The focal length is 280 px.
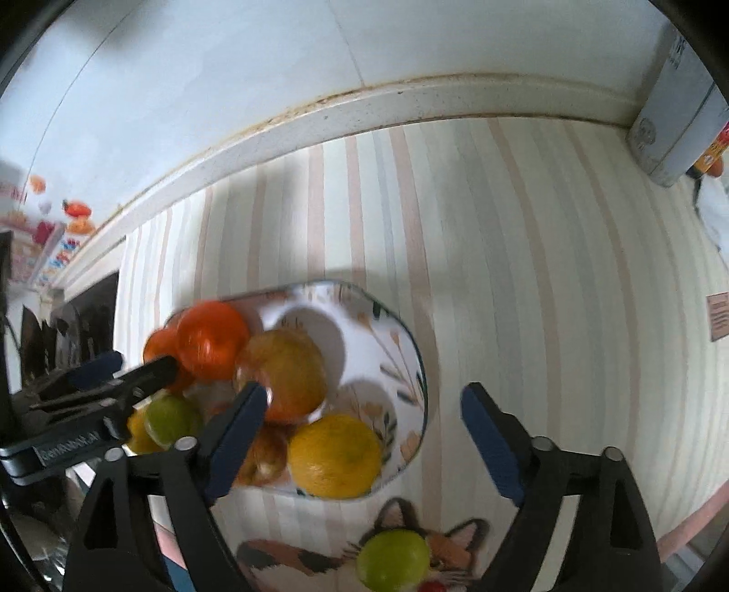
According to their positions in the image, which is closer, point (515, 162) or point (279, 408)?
point (279, 408)

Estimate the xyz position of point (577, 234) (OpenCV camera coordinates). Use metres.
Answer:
(0.173, -0.060, 0.173)

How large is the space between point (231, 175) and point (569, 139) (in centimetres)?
36.5

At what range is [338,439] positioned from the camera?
142 millimetres

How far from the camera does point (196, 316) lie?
182mm

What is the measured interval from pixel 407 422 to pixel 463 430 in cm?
4.5

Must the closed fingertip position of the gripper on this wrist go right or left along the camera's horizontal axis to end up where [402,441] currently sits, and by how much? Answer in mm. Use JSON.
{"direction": "right", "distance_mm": 25}

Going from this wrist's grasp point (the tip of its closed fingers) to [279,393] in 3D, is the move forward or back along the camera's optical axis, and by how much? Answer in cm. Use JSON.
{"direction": "forward", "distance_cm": 2.6}

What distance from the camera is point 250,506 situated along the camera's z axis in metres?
0.213

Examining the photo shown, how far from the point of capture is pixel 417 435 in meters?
0.161

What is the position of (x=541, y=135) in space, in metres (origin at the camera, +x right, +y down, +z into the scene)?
(0.170, -0.166, 0.189)

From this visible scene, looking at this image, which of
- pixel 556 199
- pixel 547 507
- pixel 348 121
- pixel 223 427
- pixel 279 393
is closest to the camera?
pixel 547 507

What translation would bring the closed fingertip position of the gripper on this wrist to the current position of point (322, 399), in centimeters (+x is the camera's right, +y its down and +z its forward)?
(-2.6, 1.9, 3.9)

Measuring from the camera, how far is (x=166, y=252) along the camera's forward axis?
29.1cm

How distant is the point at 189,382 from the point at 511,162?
34.3 centimetres

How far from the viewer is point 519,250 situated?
0.186m

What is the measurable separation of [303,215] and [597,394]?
28.9 centimetres

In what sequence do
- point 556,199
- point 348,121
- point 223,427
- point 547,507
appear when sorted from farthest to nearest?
point 348,121 → point 556,199 → point 223,427 → point 547,507

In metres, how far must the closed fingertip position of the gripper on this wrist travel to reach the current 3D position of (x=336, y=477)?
0.061

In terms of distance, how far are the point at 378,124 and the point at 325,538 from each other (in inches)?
15.30

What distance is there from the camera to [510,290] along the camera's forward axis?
0.604 feet

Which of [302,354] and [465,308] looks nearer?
[302,354]

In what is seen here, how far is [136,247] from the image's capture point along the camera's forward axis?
1.053 ft

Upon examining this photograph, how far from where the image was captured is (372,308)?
0.182 m

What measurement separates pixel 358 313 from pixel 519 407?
0.135m

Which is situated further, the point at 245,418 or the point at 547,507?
the point at 245,418

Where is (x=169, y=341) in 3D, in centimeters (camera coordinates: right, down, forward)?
(-16.6, 2.8, 20.0)
